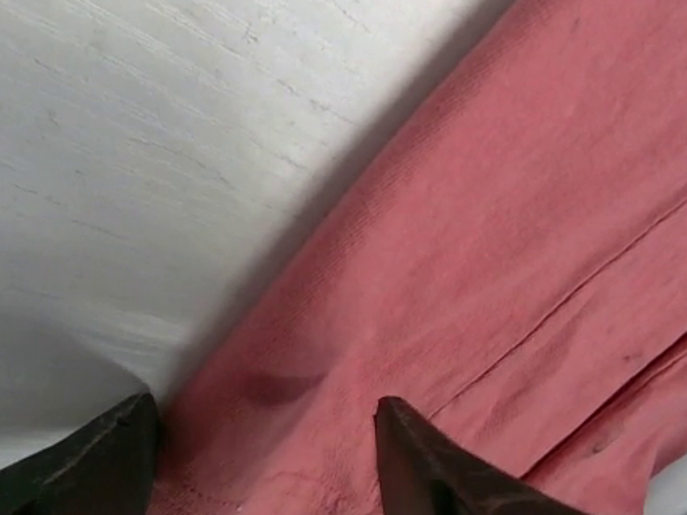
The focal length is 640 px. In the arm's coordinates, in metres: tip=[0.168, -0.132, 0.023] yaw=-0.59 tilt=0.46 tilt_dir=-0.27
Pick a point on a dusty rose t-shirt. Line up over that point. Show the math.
Dusty rose t-shirt: pixel (568, 265)
Going straight down, the gripper lands at: (262, 408)
Offset right in the image ≈ 0.087 m
Offset up in the image ≈ 0.016 m
Image right, in the arm's axes = (cos(yaw), sin(yaw)) = (cos(-0.59), sin(-0.59)) = (0.831, -0.556)
Image up, in the arm's axes = (-sin(yaw), cos(yaw)) = (0.556, 0.831)
Move = offset right × image right + offset up × image up = 0.087 × (0.831, -0.556) + 0.016 × (0.556, 0.831) = (0.081, -0.035) m
Target = tip + move = (0.168, -0.132) + (0.081, -0.035) = (0.249, -0.167) m
Distance to move = √(0.081² + (-0.035)²) = 0.088 m
Lined up to begin with (within 0.02 m)? 0.088 ≥ 0.02, so no
